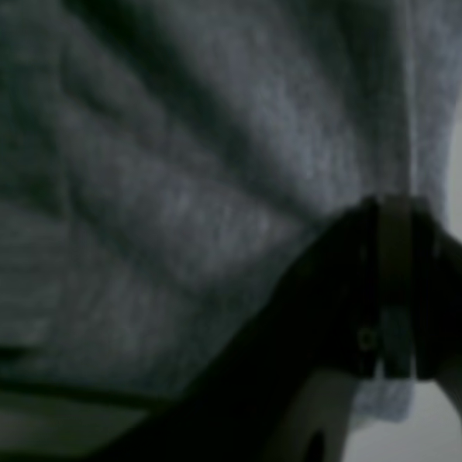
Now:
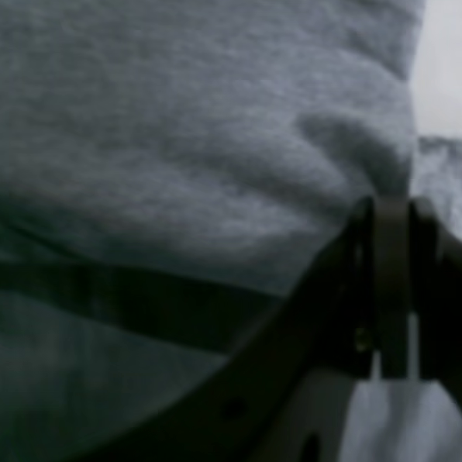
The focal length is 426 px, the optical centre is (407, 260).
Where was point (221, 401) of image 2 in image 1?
on the gripper
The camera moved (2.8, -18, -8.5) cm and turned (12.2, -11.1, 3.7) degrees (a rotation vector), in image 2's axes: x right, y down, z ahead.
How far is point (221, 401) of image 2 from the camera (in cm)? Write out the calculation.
Same point in image 1: it moves with the camera, so can't triangulate
Estimated depth ≈ 5.8 cm
